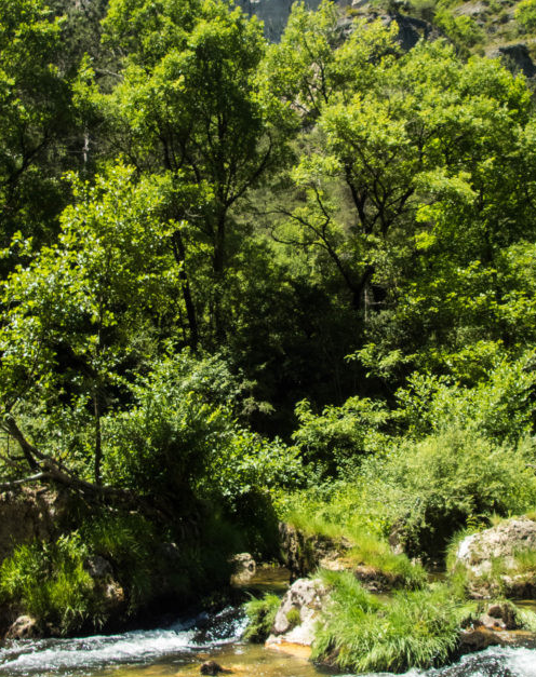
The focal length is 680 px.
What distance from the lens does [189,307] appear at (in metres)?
21.5

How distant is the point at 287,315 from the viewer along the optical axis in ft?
79.7

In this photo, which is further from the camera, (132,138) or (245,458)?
(132,138)

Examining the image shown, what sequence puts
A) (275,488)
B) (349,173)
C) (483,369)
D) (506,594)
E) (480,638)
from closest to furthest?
(480,638)
(506,594)
(275,488)
(483,369)
(349,173)

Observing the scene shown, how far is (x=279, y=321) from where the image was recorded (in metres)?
24.1

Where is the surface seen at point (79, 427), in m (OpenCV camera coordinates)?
(-3.10, 1.47, 11.55)

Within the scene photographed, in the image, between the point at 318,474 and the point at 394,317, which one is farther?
the point at 394,317

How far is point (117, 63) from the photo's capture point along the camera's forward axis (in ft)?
94.4

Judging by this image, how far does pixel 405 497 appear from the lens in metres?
12.1

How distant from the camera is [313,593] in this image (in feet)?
28.2

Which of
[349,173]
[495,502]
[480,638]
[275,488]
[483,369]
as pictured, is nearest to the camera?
[480,638]

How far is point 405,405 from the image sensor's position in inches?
704

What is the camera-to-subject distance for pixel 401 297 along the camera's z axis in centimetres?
2147

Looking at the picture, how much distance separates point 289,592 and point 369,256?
47.3 feet

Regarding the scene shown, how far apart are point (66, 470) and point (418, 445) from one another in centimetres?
657

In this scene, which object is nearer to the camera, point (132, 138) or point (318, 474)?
point (318, 474)

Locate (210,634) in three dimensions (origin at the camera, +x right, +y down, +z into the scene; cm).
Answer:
(-75, 393, 912)

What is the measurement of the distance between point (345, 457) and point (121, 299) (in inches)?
331

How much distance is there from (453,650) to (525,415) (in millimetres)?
8397

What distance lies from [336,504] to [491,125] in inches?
542

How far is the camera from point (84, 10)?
33.9m

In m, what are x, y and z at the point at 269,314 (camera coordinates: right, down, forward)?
(0.09, -0.84, 24.21)

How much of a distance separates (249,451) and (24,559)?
5.53 meters
